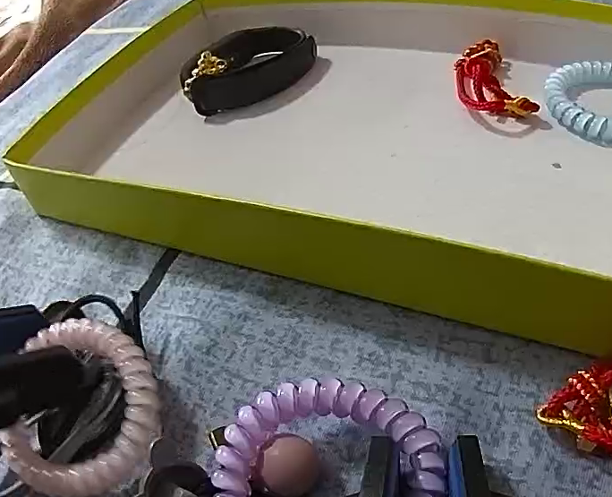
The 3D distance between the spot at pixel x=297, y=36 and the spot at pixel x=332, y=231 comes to 159 mm.
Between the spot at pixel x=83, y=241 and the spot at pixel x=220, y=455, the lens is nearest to the spot at pixel x=220, y=455.
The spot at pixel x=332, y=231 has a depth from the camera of 134 mm.
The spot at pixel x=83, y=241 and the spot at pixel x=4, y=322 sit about 66 mm from each other.
